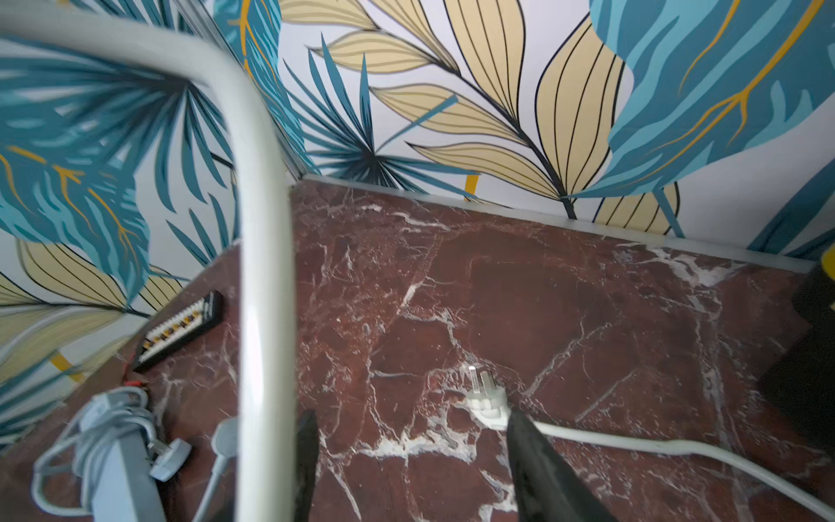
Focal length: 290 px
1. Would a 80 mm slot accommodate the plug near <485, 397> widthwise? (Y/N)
Y
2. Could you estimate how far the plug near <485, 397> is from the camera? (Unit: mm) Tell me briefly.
Along the camera's viewing axis, the plug near <485, 397> is 250 mm out.
